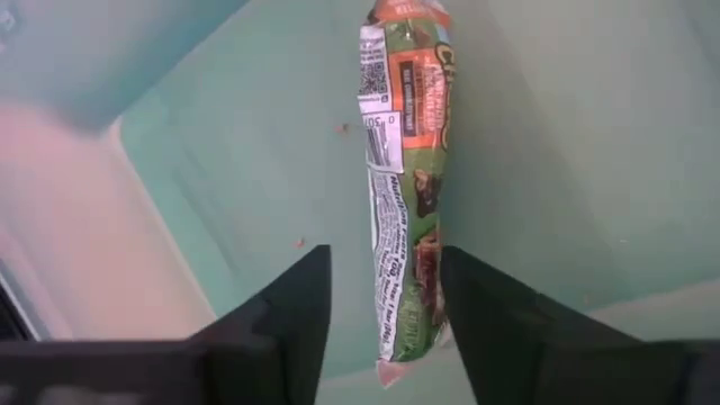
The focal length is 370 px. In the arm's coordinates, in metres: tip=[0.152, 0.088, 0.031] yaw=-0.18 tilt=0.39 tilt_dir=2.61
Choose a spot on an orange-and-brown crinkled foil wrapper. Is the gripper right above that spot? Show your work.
Orange-and-brown crinkled foil wrapper: pixel (407, 179)
Going straight down, the gripper lands at: (405, 246)
Offset right in the picture ≈ 0.000 m
Offset up in the picture ≈ 0.023 m
Picture right, in the arm's axes = (cos(yaw), sin(yaw)) = (cos(-0.18), sin(-0.18)) = (0.984, -0.179)
Picture up, in the arm's axes = (-sin(yaw), cos(yaw)) = (0.179, 0.984)
Move = offset right · picture right + offset up · picture up = 0.000 · (0.984, -0.179) + 0.023 · (0.179, 0.984) = (0.004, 0.023) m
Goal = tip + move = (0.152, 0.088) + (0.004, 0.023) = (0.156, 0.111) m
Distance to move = √(0.004² + 0.023²) = 0.023 m
Lined up (within 0.02 m)? 0.023 ≥ 0.02, so no
